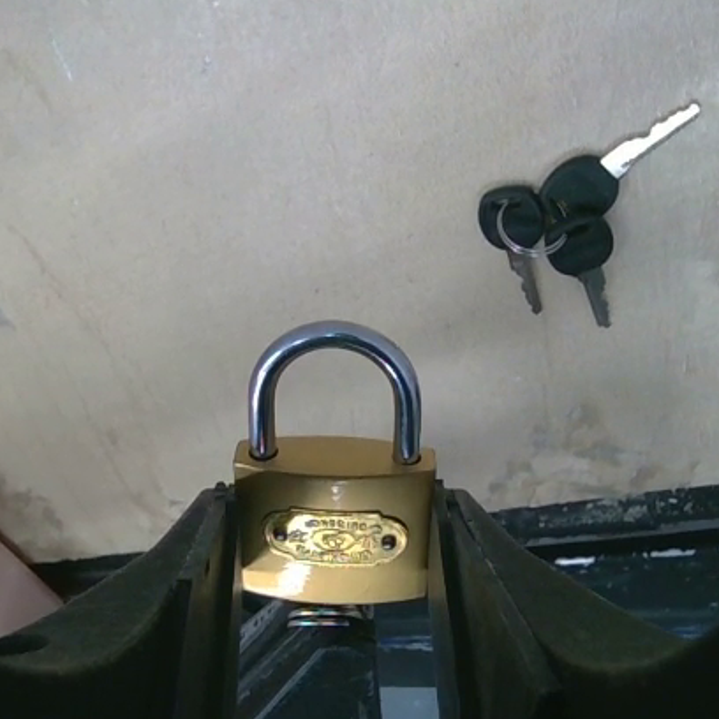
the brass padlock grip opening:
36 mm
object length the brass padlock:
52 mm
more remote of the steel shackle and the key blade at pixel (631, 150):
The key blade
